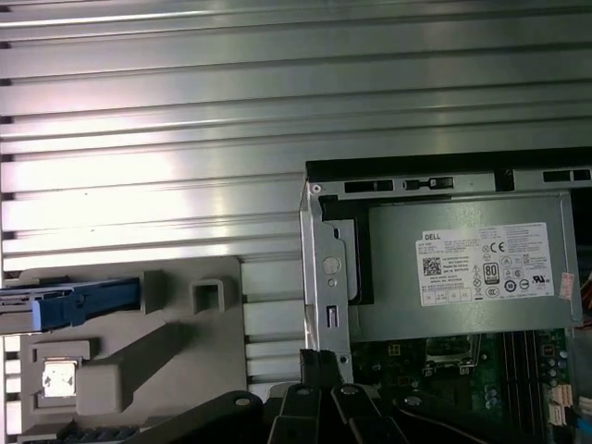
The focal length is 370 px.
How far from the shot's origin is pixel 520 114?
0.377 metres

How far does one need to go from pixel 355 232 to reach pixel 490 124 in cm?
26.9

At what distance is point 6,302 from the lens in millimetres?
209

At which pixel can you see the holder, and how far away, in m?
[140, 351], 0.261 m

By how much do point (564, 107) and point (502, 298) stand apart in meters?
0.287

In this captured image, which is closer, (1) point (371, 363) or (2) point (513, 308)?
(2) point (513, 308)

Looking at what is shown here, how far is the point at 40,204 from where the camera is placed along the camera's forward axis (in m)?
0.367

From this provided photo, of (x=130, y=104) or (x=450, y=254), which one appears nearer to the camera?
(x=450, y=254)

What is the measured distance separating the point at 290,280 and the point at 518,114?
292 millimetres

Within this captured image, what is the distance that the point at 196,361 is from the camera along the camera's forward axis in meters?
0.354

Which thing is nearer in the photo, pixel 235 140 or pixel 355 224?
pixel 355 224

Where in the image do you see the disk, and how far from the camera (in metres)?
(79, 306), 0.235 metres

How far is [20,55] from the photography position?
0.376 m

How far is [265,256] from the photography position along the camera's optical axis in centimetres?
36.6

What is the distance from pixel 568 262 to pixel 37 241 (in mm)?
447

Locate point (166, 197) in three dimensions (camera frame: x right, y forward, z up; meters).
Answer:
(-0.131, 0.369, 0.030)

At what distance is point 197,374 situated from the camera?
1.158ft

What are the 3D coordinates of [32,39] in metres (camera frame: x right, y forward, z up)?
(-0.275, 0.378, 0.196)

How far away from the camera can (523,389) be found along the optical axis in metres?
0.338
